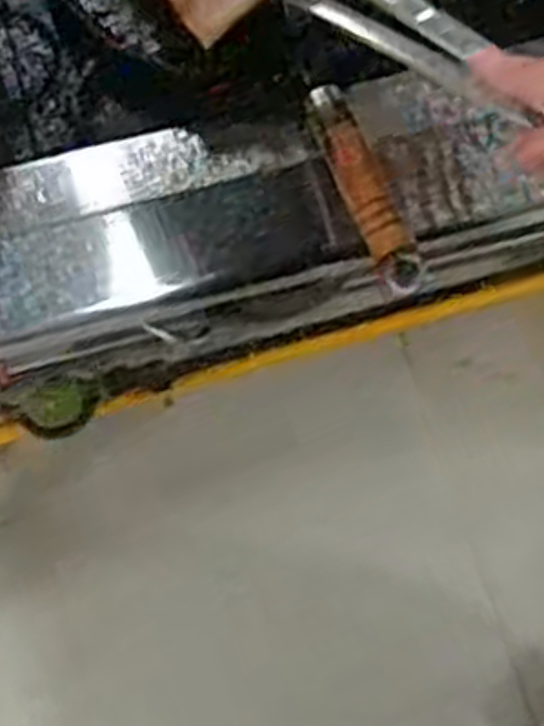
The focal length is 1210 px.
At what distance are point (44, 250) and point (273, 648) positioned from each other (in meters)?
0.984

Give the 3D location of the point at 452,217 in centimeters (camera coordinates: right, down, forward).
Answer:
(11.2, -9.2, 75.6)

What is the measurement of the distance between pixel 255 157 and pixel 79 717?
1011 mm

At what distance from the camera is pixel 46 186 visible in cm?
73.8

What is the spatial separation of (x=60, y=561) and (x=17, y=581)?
0.058 metres

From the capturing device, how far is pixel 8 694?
1.530 metres

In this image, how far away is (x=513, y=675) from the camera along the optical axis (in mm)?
1411

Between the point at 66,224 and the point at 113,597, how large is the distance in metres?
0.923

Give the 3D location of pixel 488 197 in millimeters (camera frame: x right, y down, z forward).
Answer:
(135, -104, 756)

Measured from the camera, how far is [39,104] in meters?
0.744

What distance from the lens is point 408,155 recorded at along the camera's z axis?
0.753m

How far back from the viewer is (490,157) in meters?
0.754

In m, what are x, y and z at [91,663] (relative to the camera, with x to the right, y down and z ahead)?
(-0.226, 0.369, 1.566)

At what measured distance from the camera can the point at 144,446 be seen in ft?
5.217

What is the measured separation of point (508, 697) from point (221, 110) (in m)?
0.885

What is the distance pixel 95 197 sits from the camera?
743mm

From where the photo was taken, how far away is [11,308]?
732 mm

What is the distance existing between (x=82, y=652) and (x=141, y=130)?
3.188ft
